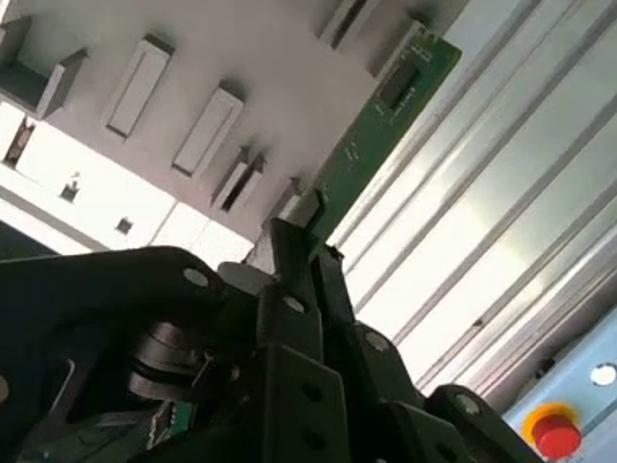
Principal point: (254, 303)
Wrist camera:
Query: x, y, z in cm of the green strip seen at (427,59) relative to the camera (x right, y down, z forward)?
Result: (4.1, -5.8, 15.2)
